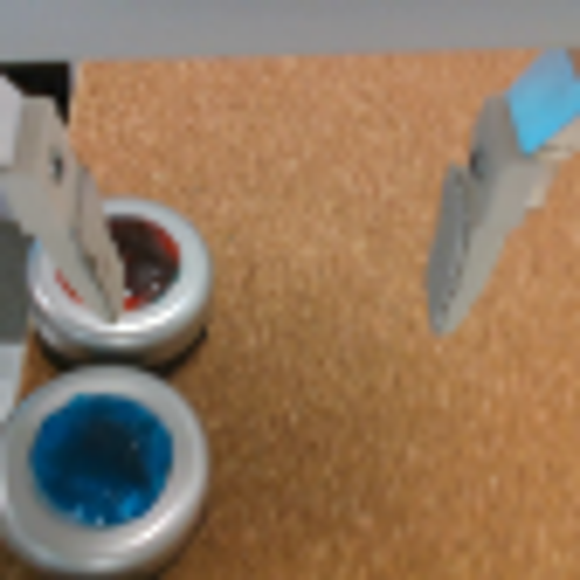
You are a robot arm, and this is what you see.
Between the dark cup at pixel <148, 258> and the blue cup at pixel <93, 466>, the distance is 7.7 cm.
Of the blue cup at pixel <93, 466> and the dark cup at pixel <148, 258>, the more distant from the viewpoint is the dark cup.
The camera sees point <300, 258> at a depth of 32.1 cm.
Point <51, 452> and point <176, 521> sit about 4.4 cm from each other.
